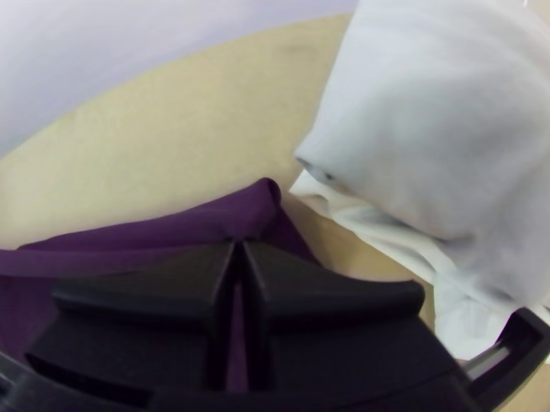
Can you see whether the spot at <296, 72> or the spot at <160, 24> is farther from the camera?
the spot at <160, 24>
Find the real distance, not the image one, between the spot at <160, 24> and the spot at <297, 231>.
approx. 0.349 m
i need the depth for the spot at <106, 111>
approx. 0.239 m
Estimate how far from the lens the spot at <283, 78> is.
approx. 0.208 m
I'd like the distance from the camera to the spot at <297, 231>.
approx. 0.177 m
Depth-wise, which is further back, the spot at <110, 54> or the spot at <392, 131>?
the spot at <110, 54>
